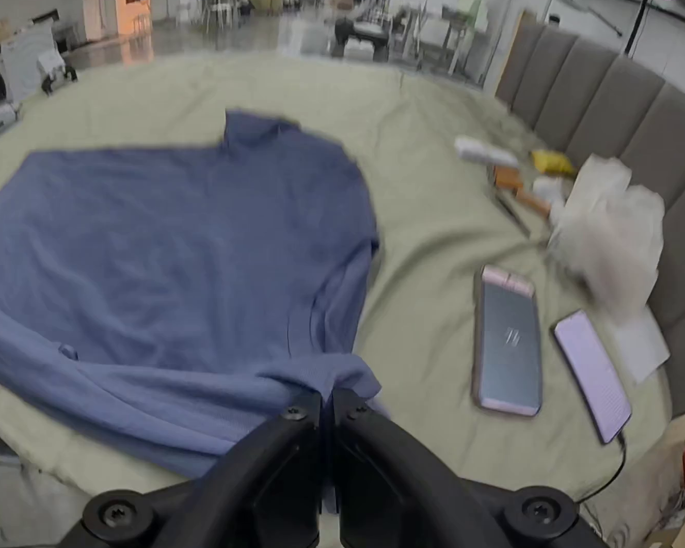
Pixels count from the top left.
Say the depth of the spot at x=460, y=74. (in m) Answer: 3.032
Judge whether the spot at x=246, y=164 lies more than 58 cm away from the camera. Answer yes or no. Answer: No
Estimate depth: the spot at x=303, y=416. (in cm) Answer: 8.5
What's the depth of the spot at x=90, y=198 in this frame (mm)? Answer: 287
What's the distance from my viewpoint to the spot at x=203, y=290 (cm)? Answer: 24.6
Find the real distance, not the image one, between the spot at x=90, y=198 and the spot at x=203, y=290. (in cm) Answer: 24.4
